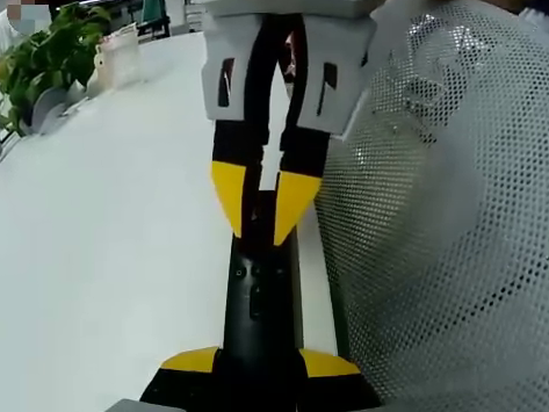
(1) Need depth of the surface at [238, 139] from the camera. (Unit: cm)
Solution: 12.7 cm
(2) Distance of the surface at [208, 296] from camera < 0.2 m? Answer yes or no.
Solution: yes
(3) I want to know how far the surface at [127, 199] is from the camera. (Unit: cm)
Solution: 19.9 cm
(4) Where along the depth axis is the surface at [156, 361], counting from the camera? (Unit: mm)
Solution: 112 mm
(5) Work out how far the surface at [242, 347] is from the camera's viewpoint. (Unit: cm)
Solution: 11.5 cm
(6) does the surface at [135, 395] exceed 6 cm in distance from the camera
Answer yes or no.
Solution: yes
